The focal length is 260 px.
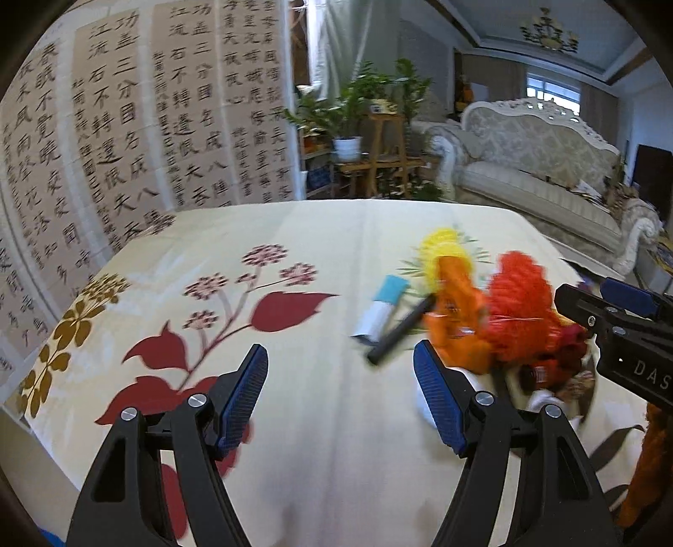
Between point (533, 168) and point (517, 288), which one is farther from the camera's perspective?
point (533, 168)

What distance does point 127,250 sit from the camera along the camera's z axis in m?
0.365

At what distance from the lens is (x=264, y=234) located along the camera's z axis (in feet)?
1.214

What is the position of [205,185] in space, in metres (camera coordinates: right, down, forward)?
(-0.528, -0.381, 0.863)

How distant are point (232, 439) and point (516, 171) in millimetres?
1970

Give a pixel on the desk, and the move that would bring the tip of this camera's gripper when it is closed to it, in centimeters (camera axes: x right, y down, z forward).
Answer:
(337, 236), offset (-0.4, -9.9, 22.5)

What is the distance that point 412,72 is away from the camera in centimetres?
104.9

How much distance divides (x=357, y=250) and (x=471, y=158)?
5.790 ft

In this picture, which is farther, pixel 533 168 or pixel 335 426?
pixel 533 168

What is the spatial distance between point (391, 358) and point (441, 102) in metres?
4.629

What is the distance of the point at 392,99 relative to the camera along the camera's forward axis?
117.2 cm

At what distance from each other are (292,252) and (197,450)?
291 mm

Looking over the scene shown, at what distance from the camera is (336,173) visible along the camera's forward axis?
64.72 inches

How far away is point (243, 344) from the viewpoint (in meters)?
0.209

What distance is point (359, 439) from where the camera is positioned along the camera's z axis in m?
0.145

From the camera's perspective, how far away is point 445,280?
0.601 ft

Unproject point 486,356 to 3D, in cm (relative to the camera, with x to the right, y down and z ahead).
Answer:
(10.9, 5.4, 16.4)

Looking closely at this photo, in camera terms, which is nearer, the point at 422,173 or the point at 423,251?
the point at 423,251
